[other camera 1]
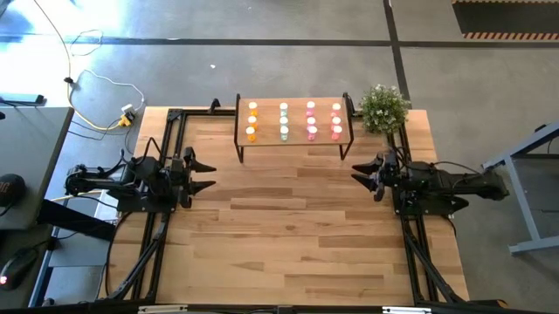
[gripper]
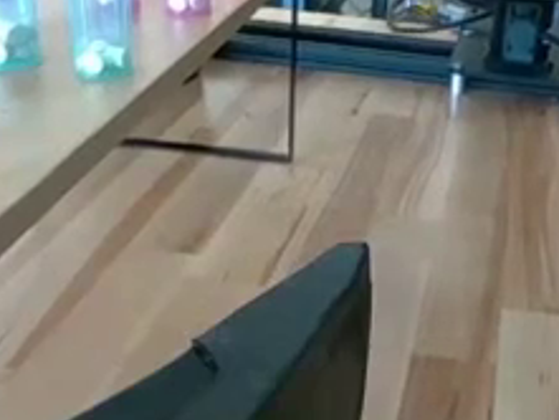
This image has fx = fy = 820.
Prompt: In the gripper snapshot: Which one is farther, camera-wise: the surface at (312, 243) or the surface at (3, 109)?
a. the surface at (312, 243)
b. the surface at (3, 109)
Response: a.

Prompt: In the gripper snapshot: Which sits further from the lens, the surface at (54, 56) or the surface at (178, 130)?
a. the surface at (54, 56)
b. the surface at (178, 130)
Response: b.

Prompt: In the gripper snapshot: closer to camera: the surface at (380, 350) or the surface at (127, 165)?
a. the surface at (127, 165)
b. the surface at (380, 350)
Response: b.

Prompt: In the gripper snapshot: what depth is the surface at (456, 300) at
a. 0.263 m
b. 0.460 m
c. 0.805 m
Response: b.

